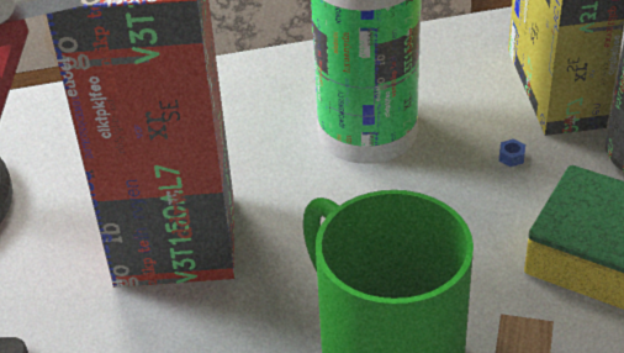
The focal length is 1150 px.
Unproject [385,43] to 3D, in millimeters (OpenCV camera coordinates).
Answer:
(43, -78, 684)

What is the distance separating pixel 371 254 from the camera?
61.5cm

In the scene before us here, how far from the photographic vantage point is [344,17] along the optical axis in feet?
2.208

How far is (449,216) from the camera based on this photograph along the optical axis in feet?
1.893

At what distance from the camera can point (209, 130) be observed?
23.55 inches

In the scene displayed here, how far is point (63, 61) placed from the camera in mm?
563

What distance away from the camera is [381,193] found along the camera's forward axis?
1.926 ft

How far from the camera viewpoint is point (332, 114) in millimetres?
730

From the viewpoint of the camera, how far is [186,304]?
26.15 inches

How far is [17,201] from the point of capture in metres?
0.734
